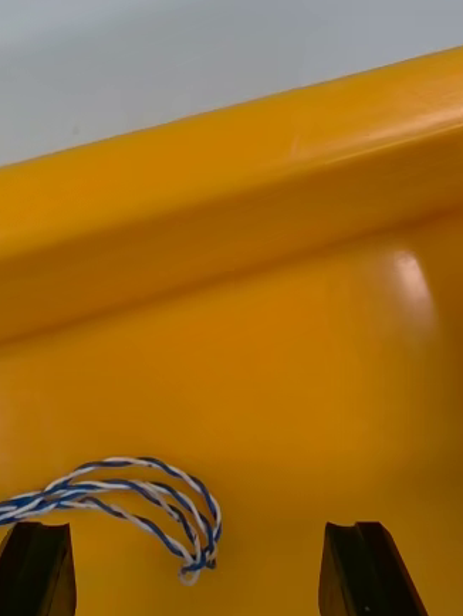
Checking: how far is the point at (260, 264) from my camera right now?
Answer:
roughly 5.9 inches
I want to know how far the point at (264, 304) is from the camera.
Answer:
roughly 6.2 inches
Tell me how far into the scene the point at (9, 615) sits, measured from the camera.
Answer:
roughly 3.3 inches
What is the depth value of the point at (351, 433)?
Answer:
roughly 6.1 inches
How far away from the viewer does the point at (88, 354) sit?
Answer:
roughly 5.9 inches
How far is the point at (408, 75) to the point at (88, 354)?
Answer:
roughly 4.0 inches
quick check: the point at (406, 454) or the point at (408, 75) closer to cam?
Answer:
the point at (408, 75)
